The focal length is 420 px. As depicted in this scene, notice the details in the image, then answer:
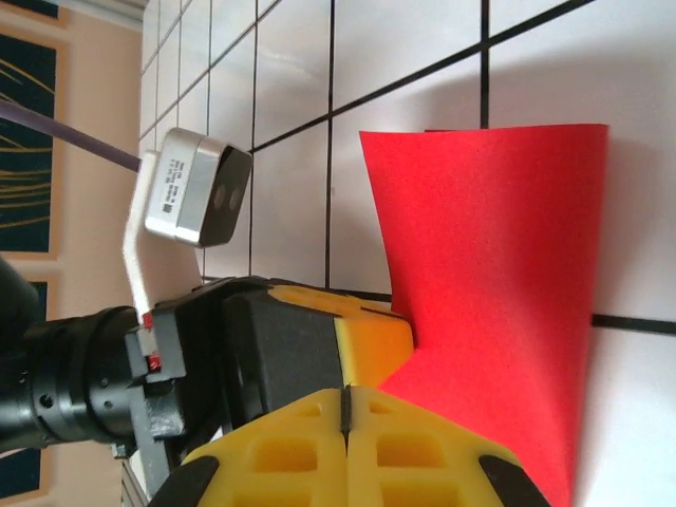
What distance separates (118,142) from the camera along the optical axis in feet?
2.159

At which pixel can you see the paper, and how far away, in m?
(498, 285), 0.141 m

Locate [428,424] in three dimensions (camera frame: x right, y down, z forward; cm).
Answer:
(1.6, 2.9, 7.2)

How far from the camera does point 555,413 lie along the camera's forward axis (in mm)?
129

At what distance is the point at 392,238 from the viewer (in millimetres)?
174

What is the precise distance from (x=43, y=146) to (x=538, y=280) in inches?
27.76

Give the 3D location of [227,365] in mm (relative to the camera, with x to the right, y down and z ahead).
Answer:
(-44, 43, 167)

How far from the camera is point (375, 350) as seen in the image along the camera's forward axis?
0.538 ft

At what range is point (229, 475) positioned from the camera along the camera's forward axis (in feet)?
0.195

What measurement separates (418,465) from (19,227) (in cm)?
70.0

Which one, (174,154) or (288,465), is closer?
(288,465)

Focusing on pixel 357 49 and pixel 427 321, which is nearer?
pixel 427 321

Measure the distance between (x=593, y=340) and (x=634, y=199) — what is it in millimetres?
43

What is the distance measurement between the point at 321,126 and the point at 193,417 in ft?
0.559

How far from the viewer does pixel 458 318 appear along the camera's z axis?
156 millimetres

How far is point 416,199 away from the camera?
6.14 inches

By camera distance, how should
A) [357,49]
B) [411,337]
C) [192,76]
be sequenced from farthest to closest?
1. [192,76]
2. [357,49]
3. [411,337]

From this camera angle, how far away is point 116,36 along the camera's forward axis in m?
0.657
